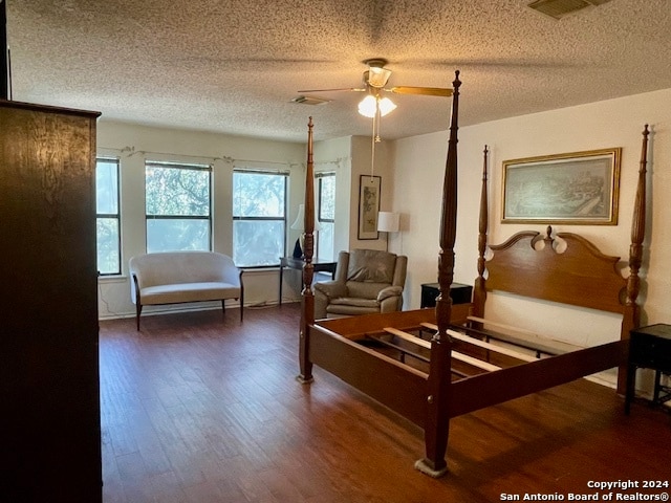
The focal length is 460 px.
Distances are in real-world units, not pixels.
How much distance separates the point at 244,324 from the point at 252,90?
291 cm

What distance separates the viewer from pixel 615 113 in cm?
370

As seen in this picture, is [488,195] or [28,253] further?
[488,195]

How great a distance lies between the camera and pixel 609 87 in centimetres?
338

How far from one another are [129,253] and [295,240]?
231 centimetres

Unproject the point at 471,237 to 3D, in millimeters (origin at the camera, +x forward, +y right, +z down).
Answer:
(5012, 1480, -154)

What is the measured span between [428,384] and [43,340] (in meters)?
1.82

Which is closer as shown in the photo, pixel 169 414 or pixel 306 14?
pixel 306 14

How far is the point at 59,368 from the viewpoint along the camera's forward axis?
161 centimetres

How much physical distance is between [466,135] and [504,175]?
0.73 m

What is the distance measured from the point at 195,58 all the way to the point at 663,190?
347 cm

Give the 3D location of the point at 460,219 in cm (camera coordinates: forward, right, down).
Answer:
(512, 140, -36)

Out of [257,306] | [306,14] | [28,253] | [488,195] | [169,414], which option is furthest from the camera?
[257,306]

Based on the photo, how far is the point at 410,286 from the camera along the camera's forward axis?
5871 mm

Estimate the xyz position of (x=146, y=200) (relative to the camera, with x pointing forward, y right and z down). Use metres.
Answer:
(5.80, -2.39, -0.64)

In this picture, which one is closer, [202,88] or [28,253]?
[28,253]

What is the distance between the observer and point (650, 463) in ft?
8.58

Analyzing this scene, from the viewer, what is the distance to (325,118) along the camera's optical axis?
4.82m

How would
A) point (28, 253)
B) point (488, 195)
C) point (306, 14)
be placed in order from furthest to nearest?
point (488, 195) → point (306, 14) → point (28, 253)

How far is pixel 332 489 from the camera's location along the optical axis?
2.31m

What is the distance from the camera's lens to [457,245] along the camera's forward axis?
5191 millimetres

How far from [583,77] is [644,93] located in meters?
0.78

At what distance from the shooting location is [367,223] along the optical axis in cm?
612
